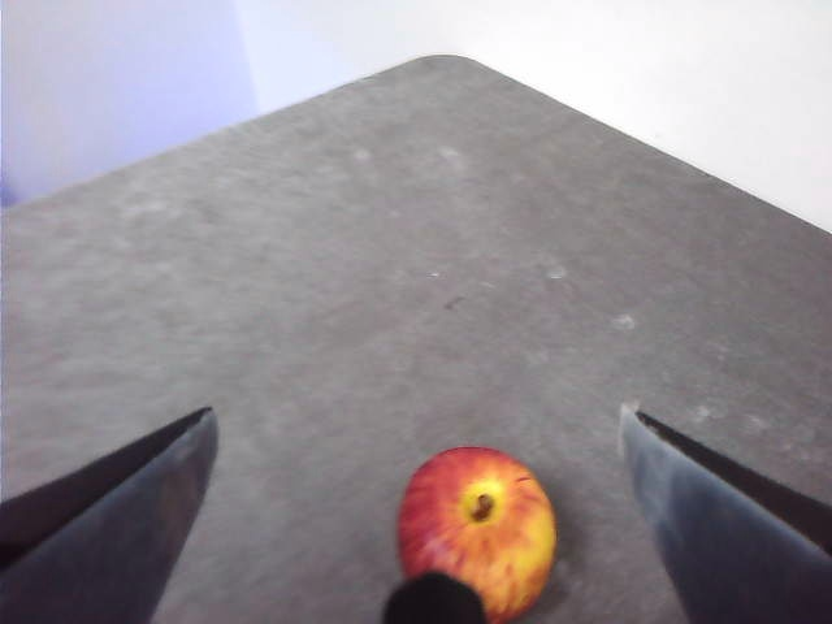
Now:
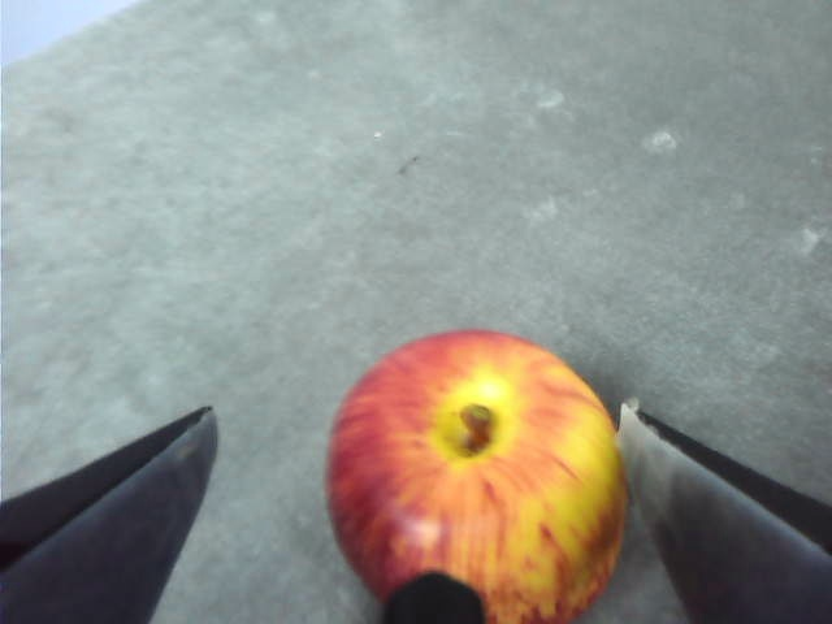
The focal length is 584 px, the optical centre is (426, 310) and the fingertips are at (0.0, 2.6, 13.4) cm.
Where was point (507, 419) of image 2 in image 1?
[500, 505]
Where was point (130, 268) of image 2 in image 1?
[256, 343]
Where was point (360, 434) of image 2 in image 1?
[422, 499]
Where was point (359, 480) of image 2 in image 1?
[419, 524]
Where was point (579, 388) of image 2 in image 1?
[540, 496]
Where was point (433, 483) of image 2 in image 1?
[458, 533]
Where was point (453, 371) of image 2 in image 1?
[476, 472]
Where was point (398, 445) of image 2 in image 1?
[442, 508]
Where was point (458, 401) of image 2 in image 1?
[477, 489]
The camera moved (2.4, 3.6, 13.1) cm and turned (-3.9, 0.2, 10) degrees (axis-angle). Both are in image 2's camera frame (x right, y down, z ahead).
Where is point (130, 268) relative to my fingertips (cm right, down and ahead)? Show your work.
Match in image 1: (256, 343)
Lens distortion: small
Corrected for the turn = (256, 343) rotated by (3.9, -0.2, -10) degrees = (259, 333)
Parallax in x = 259 − 130 = 129 px
Pixels from centre = 259 − 426 = -167 px
Depth = (focal length × move right − pixels from centre × move ahead) / parallax = (584 × 2.4 − (-167) × 13.1) / 129 = (1401.6 − (-2187.7)) / 129 = 3589.3 / 129 = 27.8 cm
Right of the camera = (x − centre x) × depth / focal length = (130 − 426) × 27.8 / 584 = -14.1 cm
Down from the camera = (y − centre y) × depth / focal length = (268 − 310) × 27.8 / 584 = -2.0 cm
From the fingertips = (right, down, depth) − fingertips = (-14.1, -2.0, 27.8) − (0.0, 2.6, 13.4) = (-14.1, -4.6, 14.4) cm
Between the fingers? no
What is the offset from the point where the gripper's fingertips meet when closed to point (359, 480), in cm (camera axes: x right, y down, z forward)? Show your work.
Match in image 1: (419, 524)
Lens distortion: small
Corrected for the turn = (419, 524) rotated by (3.9, -0.2, -10) degrees = (450, 478)
Parallax in x = 450 − 359 = 91 px
Pixels from centre = 450 − 426 = 24 px
Depth = (focal length × move right − pixels from centre × move ahead) / parallax = (584 × 2.4 − 24 × 13.1) / 91 = (1401.6 − 314.4) / 91 = 1087.2 / 91 = 11.9 cm
Right of the camera = (x − centre x) × depth / focal length = (359 − 426) × 11.9 / 584 = -1.4 cm
Down from the camera = (y − centre y) × depth / focal length = (480 − 310) × 11.9 / 584 = 3.5 cm
From the fingertips = (right, down, depth) − fingertips = (-1.4, 3.5, 11.9) − (0.0, 2.6, 13.4) = (-1.4, 0.9, -1.5) cm
Between the fingers? yes
